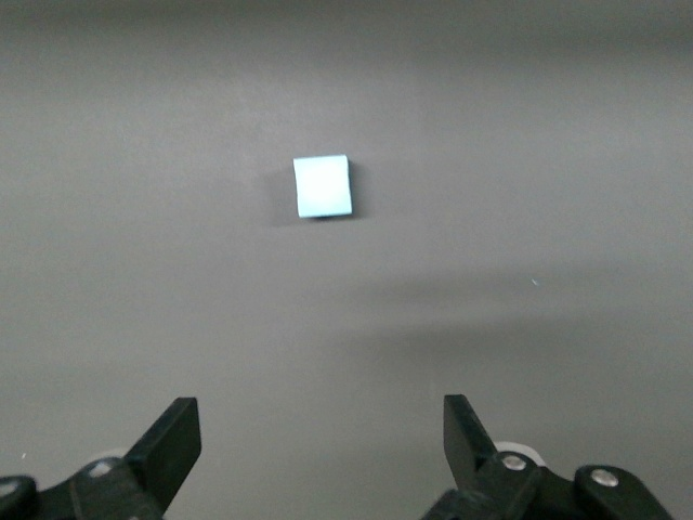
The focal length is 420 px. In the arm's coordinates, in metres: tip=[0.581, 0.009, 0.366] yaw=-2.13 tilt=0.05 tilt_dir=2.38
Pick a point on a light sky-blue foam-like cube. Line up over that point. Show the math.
Light sky-blue foam-like cube: at (323, 194)
Going straight down, the gripper lands at: (344, 274)
Gap right in the image ≈ -0.021 m
Gap up in the image ≈ 0.098 m
Image right, in the arm's axes = (cos(yaw), sin(yaw)) = (cos(-2.13), sin(-2.13)) = (-0.531, -0.848)
Image up, in the arm's axes = (-sin(yaw), cos(yaw)) = (0.848, -0.531)
Move = gap right * image right + gap up * image up = -0.021 * (-0.531, -0.848) + 0.098 * (0.848, -0.531) = (0.094, -0.034) m
Target = tip + move = (0.581, 0.009) + (0.094, -0.034) = (0.675, -0.025) m
Length of the move = sqrt(0.094^2 + (-0.034)^2) = 0.100 m
Lined up before the move (within 0.02 m)? 0.100 >= 0.02, so no
